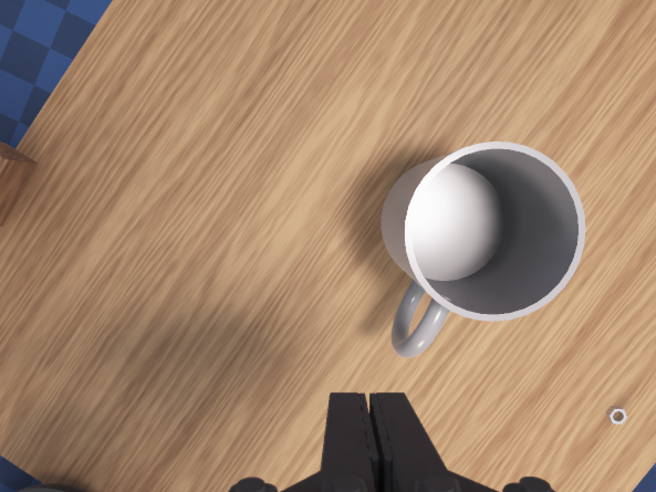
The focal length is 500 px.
| the nut at [618, 418] observed depth | 32.2 centimeters. |
| sensor-to-mug at [480, 237] distance | 30.9 centimeters. |
| pixel [575, 274] depth from viewpoint | 31.6 centimeters. |
| camera depth of pixel [604, 439] | 32.6 centimeters. |
| pixel [305, 264] depth | 31.4 centimeters. |
| farther item, pixel [269, 103] vs pixel [533, 179] | Pixel [269, 103]. |
| pixel [529, 467] depth estimate | 32.7 centimeters. |
